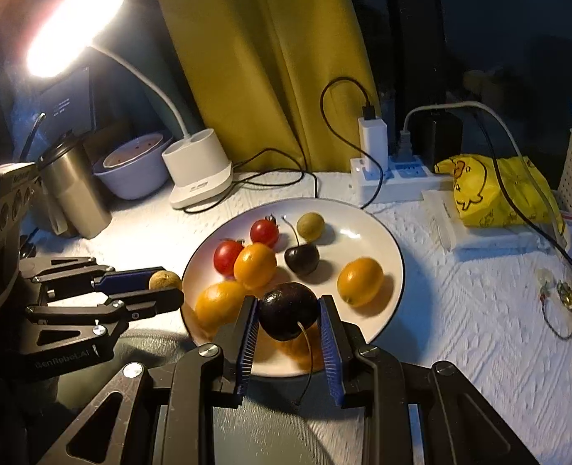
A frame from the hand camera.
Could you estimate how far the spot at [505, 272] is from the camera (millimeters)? Somewhere near 167 millimeters.
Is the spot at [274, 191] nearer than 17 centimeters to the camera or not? no
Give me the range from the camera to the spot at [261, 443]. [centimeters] 12 centimeters from the camera.
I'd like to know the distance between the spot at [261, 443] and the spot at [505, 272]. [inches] It comes to 9 inches.
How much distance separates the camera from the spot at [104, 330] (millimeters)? About 97 millimeters from the camera.
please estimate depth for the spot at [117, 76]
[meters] 0.36 meters.
